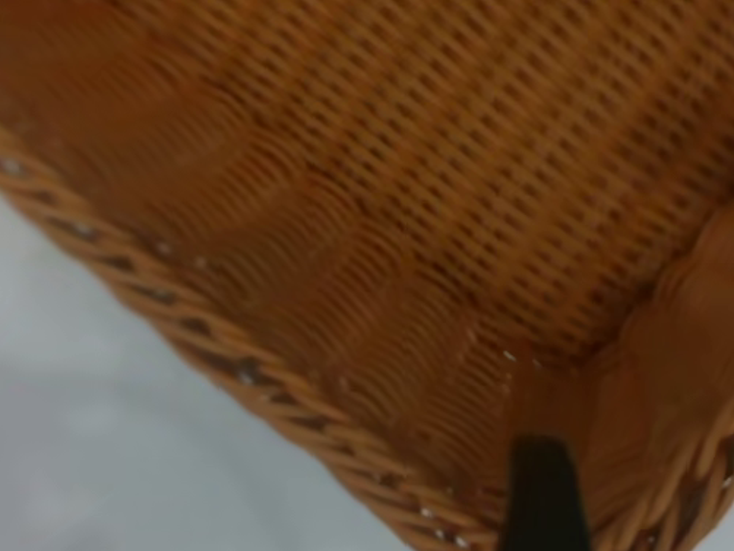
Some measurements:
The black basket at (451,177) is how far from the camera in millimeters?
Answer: Not in this picture
Do you have the basket in sight? (yes/no)
Answer: Yes
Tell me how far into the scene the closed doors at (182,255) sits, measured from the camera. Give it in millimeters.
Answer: No closed doors in view
Quick one: depth of the spot at (497,184) in millimeters?
Answer: 269 millimeters
